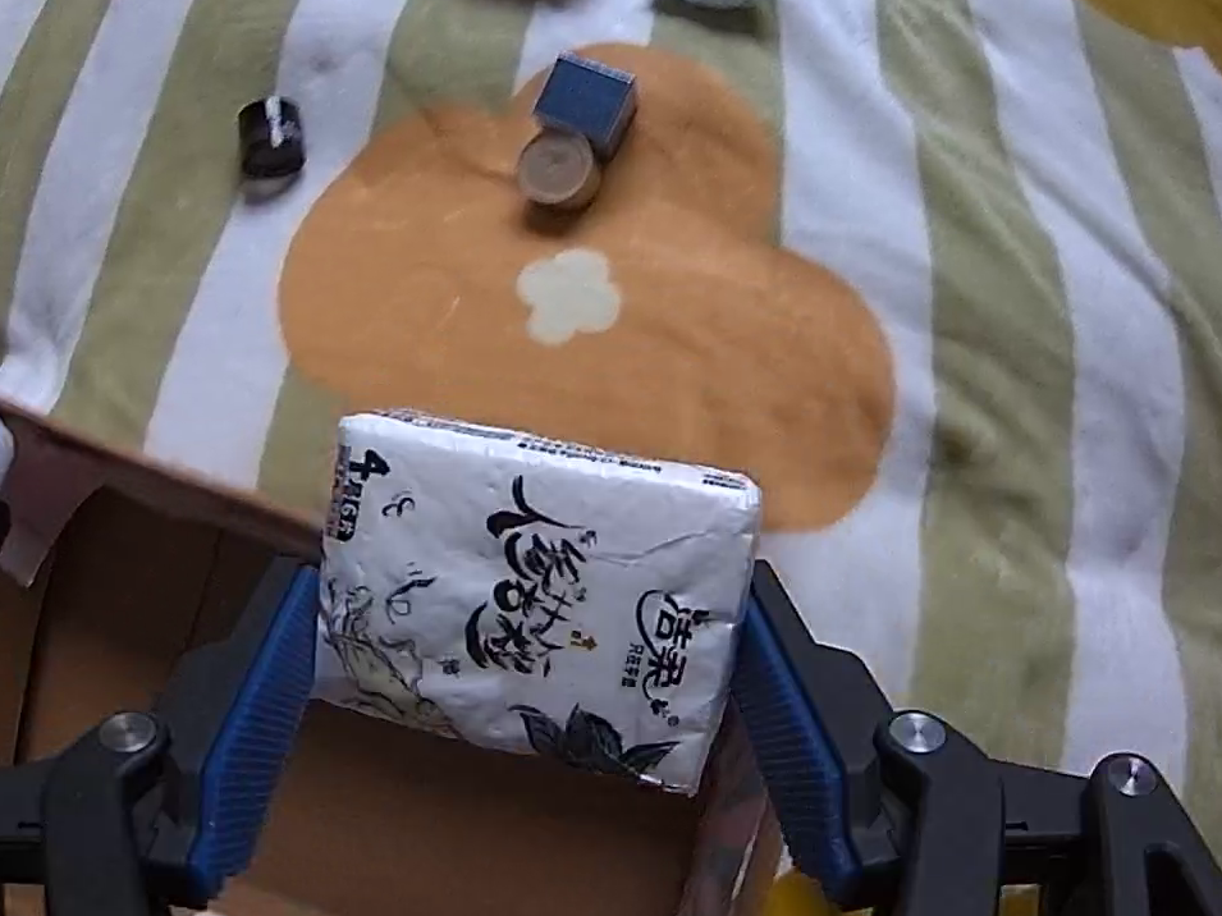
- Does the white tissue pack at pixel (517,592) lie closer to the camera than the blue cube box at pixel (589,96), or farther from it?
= closer
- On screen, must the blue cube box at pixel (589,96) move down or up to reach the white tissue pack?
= down
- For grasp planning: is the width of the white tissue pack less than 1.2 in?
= no
